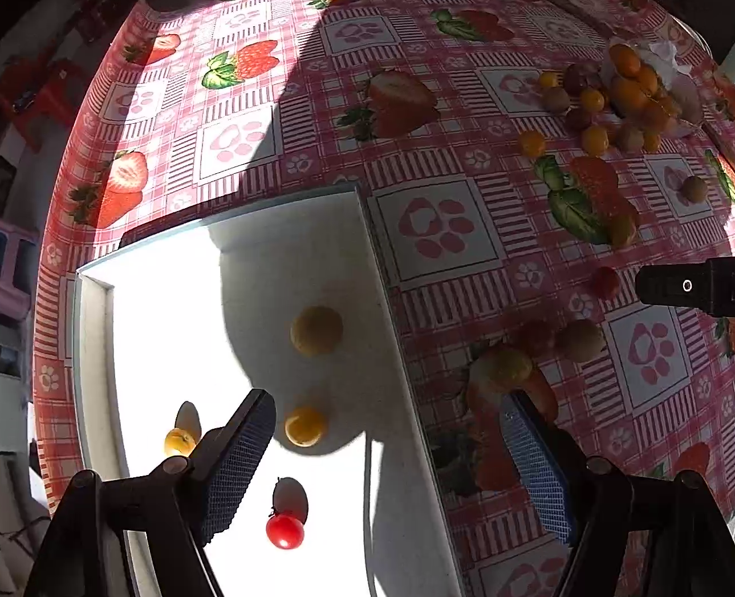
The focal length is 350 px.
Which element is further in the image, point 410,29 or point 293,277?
point 410,29

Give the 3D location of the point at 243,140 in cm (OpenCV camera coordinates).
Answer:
(-10.1, -12.6, 25.1)

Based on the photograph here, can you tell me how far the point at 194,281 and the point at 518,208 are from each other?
0.22 metres

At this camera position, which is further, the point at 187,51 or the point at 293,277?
the point at 187,51

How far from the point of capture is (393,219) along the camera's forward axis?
22.0 centimetres

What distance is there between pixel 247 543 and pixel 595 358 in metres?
0.24

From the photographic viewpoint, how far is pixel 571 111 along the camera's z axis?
0.737 feet

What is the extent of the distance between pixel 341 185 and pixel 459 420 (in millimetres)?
147

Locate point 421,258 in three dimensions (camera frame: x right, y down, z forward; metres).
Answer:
(0.032, -0.024, 0.210)

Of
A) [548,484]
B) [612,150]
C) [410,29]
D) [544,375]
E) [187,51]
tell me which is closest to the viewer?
[548,484]

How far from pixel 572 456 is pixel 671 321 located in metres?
0.21

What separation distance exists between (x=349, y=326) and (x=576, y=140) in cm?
23.7

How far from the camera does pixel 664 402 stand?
17.1 cm

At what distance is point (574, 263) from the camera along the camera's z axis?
20.4 centimetres

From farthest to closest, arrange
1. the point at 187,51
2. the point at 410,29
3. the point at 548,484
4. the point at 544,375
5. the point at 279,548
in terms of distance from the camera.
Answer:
the point at 187,51
the point at 410,29
the point at 544,375
the point at 279,548
the point at 548,484

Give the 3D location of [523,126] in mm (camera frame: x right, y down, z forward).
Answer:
(123, -139, 239)

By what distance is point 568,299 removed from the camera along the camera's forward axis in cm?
19.8

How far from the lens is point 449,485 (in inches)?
6.78

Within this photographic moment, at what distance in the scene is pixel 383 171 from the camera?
0.761 ft

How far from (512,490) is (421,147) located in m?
0.23

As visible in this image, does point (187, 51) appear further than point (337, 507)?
Yes

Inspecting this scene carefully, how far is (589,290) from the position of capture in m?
0.20

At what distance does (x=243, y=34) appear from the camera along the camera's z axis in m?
0.31
